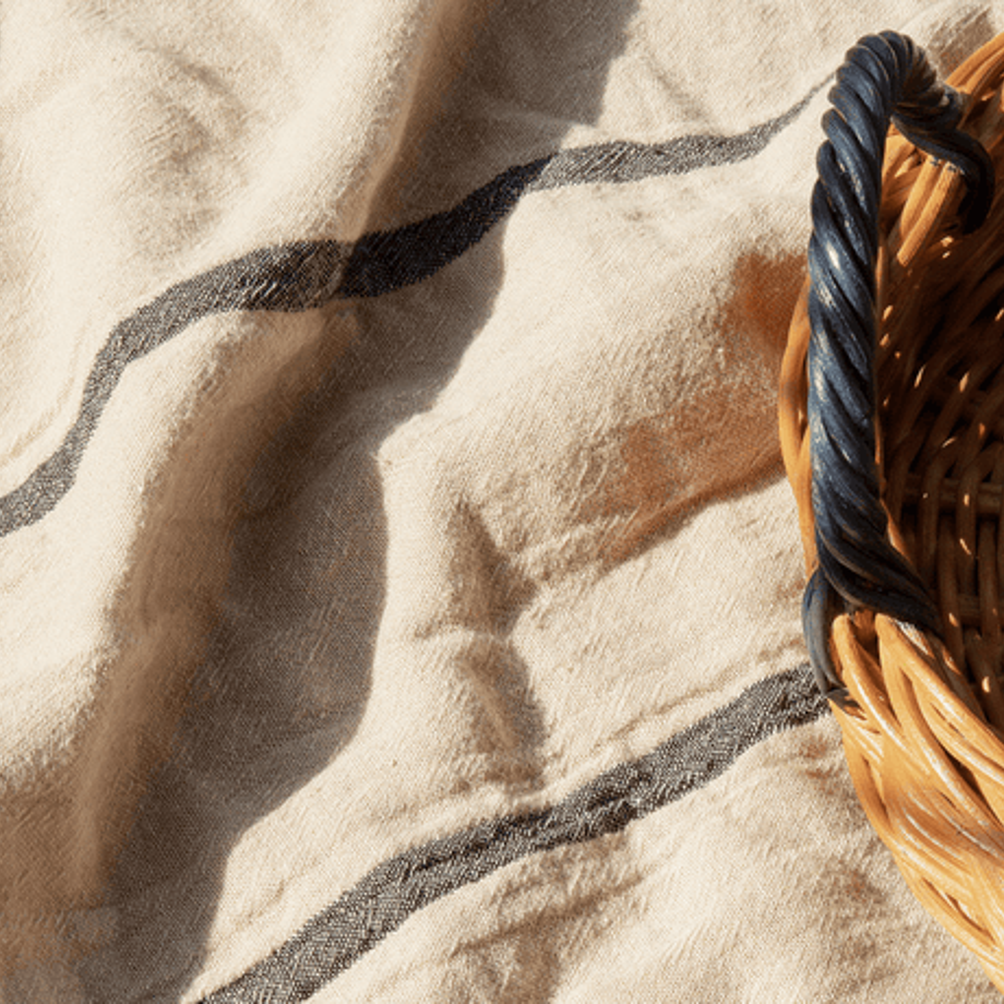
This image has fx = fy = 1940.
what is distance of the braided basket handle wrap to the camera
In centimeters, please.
Around 36.0 cm
